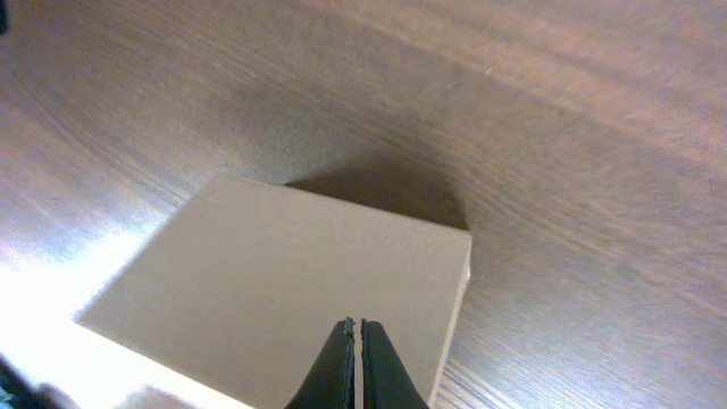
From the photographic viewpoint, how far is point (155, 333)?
0.200m

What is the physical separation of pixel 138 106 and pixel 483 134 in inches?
15.78

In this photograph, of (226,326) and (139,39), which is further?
(139,39)

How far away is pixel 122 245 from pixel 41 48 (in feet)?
1.009

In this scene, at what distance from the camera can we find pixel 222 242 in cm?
24.2

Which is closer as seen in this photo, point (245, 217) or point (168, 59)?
point (245, 217)

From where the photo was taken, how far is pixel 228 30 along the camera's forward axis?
41.0 centimetres

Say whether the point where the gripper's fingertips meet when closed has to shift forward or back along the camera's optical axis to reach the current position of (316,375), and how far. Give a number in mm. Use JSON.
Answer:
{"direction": "back", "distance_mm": 31}

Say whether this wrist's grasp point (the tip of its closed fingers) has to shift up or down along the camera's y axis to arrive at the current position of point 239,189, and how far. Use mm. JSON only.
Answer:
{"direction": "up", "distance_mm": 45}

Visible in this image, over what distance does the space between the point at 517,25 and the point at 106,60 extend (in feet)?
1.582

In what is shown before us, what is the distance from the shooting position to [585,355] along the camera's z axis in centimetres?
29.6

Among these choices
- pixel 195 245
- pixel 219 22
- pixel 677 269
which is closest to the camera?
pixel 195 245

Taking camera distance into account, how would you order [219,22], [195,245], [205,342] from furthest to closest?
[219,22] > [195,245] > [205,342]

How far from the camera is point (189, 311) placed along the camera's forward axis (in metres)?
0.206

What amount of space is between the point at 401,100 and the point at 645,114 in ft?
0.653

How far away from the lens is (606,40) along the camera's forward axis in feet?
0.985

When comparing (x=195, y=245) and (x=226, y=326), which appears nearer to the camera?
(x=226, y=326)

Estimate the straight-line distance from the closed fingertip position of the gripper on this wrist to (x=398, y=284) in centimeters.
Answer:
12.2

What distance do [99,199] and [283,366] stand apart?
40.9 cm

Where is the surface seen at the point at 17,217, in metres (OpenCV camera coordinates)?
(-0.470, 0.020, 0.501)

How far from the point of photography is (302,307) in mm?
204

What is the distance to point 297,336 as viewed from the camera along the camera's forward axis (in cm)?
19.2

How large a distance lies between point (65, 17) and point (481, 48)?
21.19 inches

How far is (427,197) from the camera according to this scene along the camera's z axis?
1.111 feet

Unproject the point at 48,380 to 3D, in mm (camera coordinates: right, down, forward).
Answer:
(-403, 229, 472)

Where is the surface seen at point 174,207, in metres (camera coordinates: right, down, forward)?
(-0.214, 0.005, 0.422)

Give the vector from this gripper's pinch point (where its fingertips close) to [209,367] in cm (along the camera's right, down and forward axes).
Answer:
(-7.6, 4.8, 9.0)
